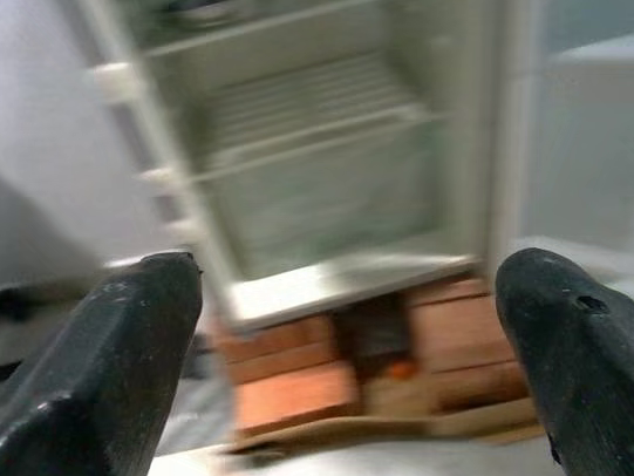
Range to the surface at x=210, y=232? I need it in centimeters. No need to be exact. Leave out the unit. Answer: 74
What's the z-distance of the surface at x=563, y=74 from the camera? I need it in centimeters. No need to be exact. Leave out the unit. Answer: 44
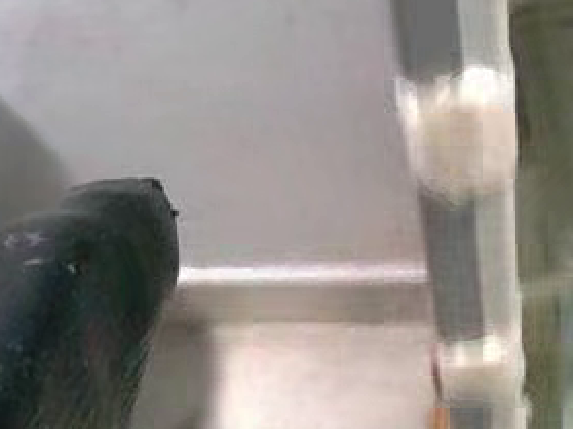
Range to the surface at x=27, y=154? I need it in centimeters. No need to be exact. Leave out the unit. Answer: 95
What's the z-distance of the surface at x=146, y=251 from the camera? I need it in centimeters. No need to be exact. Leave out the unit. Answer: 10
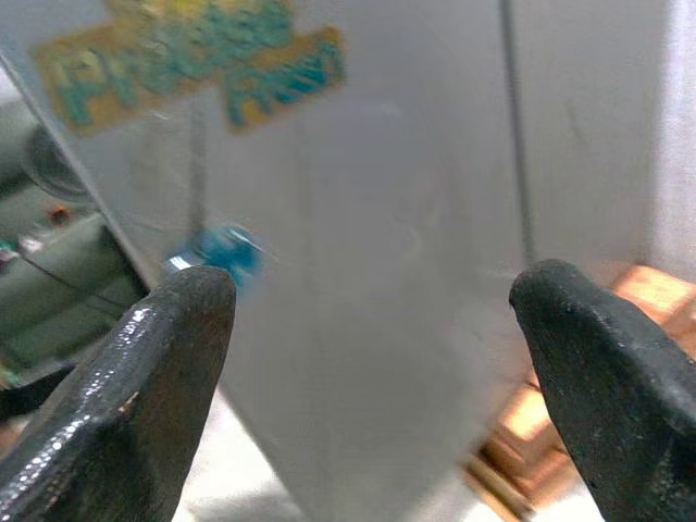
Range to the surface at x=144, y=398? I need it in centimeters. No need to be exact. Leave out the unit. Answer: 6
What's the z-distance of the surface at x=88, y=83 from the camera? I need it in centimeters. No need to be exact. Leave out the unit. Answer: 26
